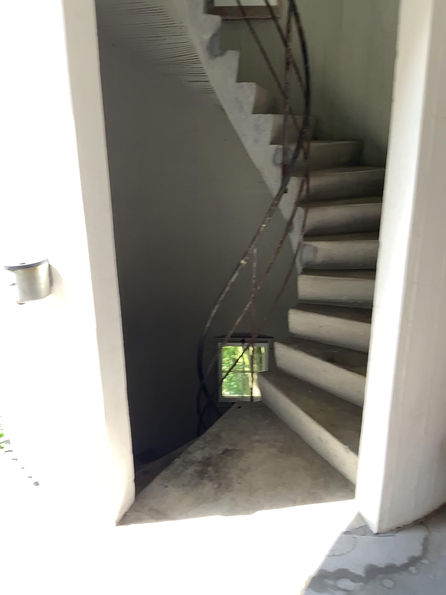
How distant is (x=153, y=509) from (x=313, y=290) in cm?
156

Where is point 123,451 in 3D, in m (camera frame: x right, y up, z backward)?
(-0.41, -0.67, -2.06)

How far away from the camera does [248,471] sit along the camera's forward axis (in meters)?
2.42

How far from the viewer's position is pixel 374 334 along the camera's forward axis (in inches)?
74.5

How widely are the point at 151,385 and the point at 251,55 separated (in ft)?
9.77

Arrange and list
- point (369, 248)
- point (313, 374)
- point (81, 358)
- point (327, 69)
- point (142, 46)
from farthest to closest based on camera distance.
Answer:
point (327, 69) → point (142, 46) → point (369, 248) → point (313, 374) → point (81, 358)

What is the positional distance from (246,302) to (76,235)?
10.0 feet

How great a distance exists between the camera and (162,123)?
4023 millimetres

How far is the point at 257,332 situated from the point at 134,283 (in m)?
1.26

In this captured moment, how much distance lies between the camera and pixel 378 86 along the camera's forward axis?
3.70 metres

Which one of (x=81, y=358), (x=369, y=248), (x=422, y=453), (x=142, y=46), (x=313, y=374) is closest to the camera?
(x=81, y=358)

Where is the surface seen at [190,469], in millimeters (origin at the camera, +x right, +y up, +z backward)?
(-155, -873, -2422)

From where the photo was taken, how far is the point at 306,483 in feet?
7.66

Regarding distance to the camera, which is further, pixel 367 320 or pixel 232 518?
pixel 367 320

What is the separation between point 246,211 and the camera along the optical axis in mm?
4477

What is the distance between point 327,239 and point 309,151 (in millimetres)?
784

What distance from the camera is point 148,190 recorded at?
413 centimetres

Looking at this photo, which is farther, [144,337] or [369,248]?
[144,337]

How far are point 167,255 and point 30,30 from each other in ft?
9.37

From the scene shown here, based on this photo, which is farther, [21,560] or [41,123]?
[21,560]

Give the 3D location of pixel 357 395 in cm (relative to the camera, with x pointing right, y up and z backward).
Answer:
(72, -55, -263)

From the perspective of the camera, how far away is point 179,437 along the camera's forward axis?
488 cm

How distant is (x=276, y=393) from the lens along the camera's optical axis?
9.61ft
